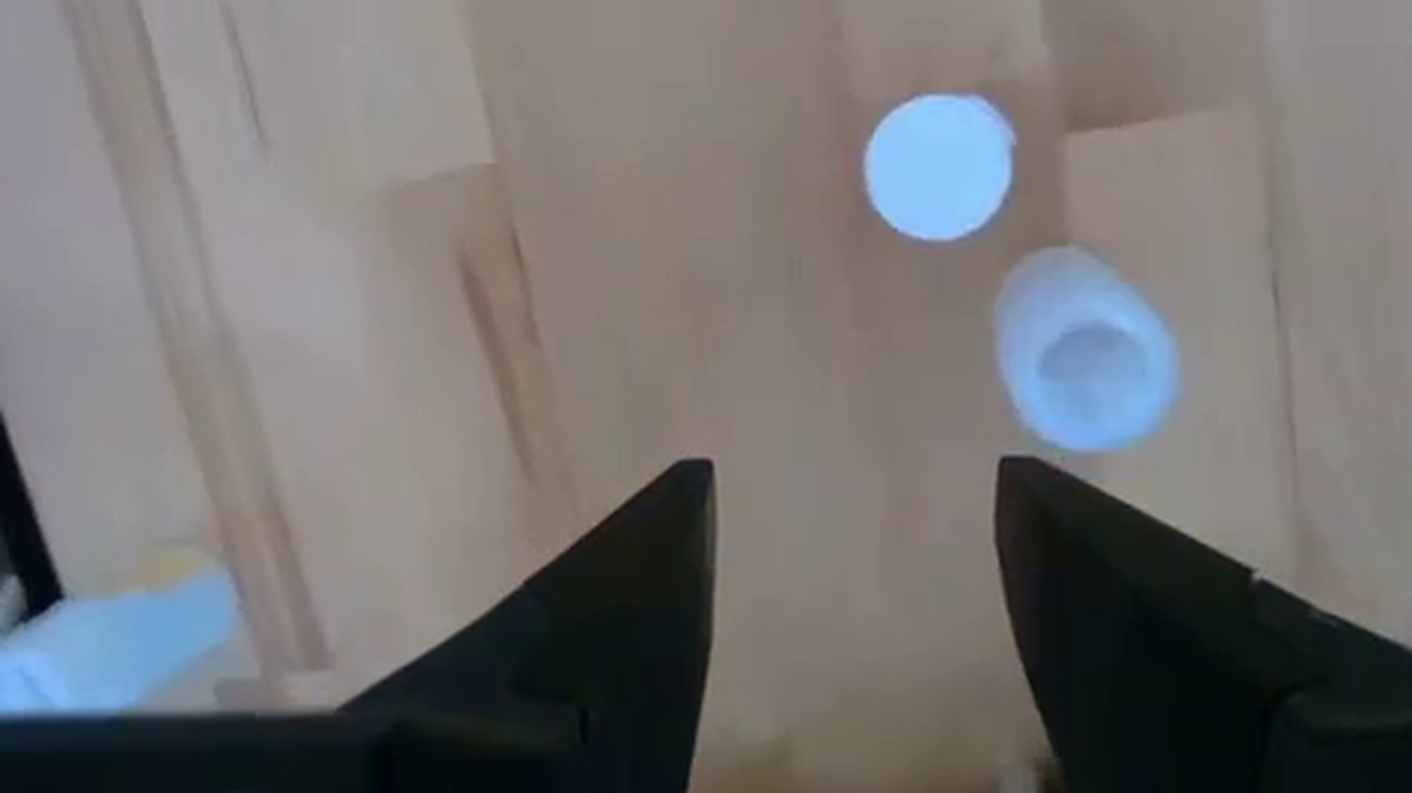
The white bottle at <1086, 343> has a depth from the camera of 0.17 m.
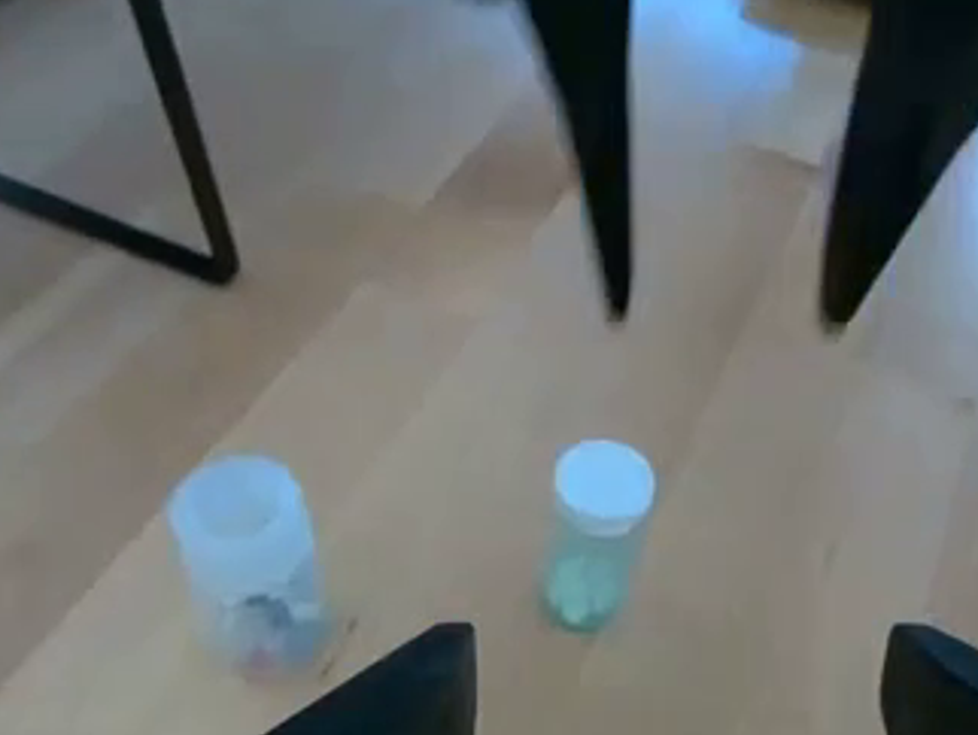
The bottle at <602, 475> has a depth from the camera of 0.26 m.
